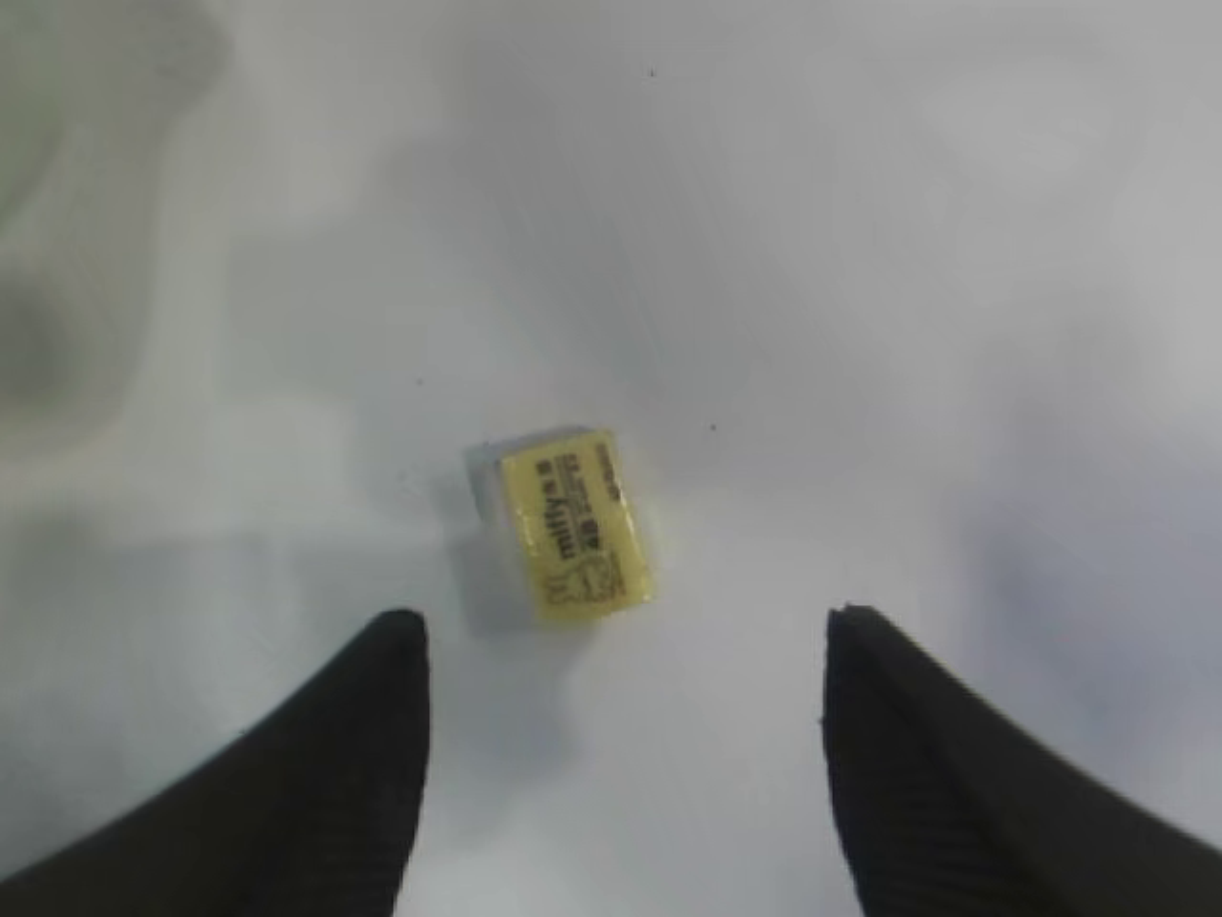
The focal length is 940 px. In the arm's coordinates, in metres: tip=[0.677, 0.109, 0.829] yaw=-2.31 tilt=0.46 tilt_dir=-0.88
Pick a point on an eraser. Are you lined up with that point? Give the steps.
Eraser: pixel (566, 530)
Going straight down, the gripper lands at: (603, 622)
Offset right in the picture ≈ -0.008 m
Offset up in the picture ≈ 0.017 m
Picture right, in the arm's axes = (cos(yaw), sin(yaw)) = (cos(-2.31), sin(-2.31)) = (-0.674, -0.739)
Picture up, in the arm's axes = (-sin(yaw), cos(yaw)) = (0.739, -0.674)
Move = offset right * picture right + offset up * picture up = -0.008 * (-0.674, -0.739) + 0.017 * (0.739, -0.674) = (0.018, -0.006) m
New position = tip + move = (0.677, 0.109) + (0.018, -0.006) = (0.695, 0.103) m
Distance to move = sqrt(0.018^2 + (-0.006)^2) = 0.019 m
Lined up (within 0.02 m)? 0.019 < 0.02, so yes
